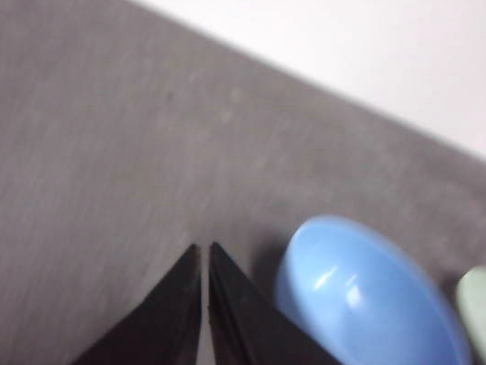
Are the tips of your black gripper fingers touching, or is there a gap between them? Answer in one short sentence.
There is a narrow gap between the tips of my gripper fingers.
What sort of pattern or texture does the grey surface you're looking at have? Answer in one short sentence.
The grey surface has a mottled, blotchy look with faint lighter and darker patches.
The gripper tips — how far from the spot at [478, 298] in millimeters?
435 millimetres
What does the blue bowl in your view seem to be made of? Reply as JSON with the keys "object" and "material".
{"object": "blue bowl", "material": "plastic"}
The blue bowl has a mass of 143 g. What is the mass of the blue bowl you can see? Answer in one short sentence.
The blue bowl has a mass of 143 g.
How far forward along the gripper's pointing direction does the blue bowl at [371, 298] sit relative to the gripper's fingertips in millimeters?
170 millimetres
